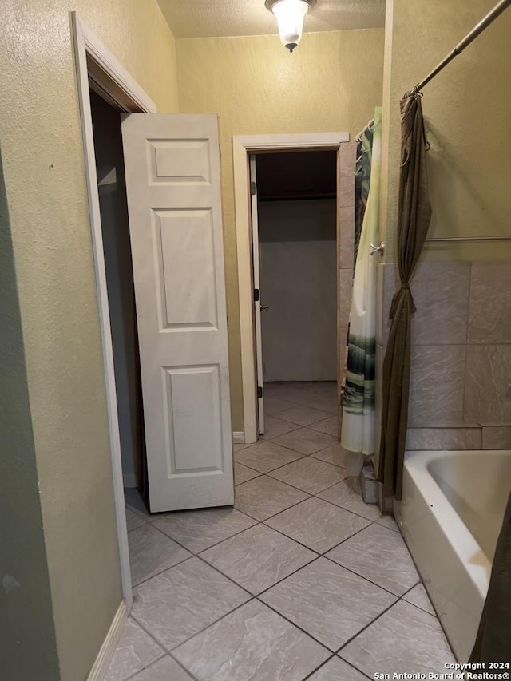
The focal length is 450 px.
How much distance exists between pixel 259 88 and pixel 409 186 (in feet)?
4.65

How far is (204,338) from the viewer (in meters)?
2.24

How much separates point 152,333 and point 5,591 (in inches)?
49.4

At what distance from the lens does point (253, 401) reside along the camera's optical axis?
3.19 m

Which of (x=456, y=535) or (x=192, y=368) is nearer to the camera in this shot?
(x=456, y=535)

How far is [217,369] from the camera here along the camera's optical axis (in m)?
2.28

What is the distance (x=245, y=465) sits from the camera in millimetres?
2938

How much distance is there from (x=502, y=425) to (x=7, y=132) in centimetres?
225

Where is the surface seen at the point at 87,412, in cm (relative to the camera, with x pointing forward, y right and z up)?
(140, -52, -22)

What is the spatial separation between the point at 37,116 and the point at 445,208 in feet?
5.61

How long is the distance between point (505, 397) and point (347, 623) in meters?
1.26

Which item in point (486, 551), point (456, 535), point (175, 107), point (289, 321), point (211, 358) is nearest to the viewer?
point (456, 535)

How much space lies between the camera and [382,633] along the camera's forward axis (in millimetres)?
1570

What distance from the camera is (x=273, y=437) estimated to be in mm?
3387

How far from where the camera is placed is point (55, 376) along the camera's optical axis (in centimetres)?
120

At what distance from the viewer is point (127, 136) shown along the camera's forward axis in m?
2.04

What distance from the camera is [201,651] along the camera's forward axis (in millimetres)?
1531

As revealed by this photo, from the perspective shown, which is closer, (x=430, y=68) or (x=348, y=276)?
(x=430, y=68)

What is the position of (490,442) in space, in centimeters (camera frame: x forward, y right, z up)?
(216, 113, -49)

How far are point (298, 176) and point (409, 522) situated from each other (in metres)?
3.25

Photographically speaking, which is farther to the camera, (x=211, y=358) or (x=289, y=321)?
(x=289, y=321)

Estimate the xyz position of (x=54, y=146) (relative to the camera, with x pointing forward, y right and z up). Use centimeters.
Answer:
(123, -55, 53)

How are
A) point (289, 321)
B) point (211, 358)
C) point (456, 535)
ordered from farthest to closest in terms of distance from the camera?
point (289, 321)
point (211, 358)
point (456, 535)
